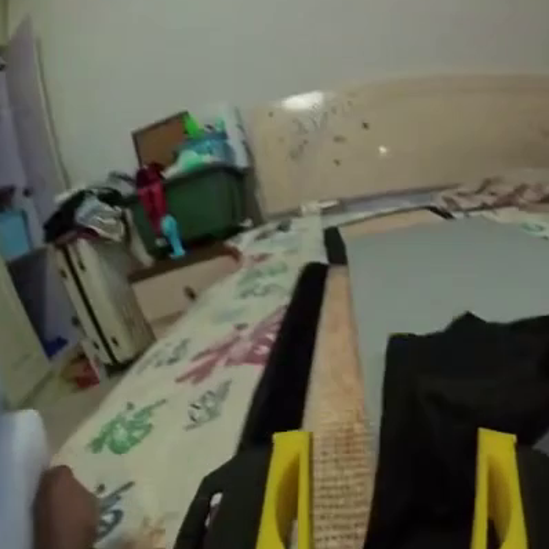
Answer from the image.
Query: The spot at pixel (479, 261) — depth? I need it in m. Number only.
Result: 0.930
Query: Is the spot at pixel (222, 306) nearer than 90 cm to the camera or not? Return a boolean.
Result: False
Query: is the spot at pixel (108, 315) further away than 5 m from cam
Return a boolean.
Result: False
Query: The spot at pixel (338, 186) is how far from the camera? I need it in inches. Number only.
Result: 106.7
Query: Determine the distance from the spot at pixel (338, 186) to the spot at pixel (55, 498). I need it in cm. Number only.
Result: 264.2
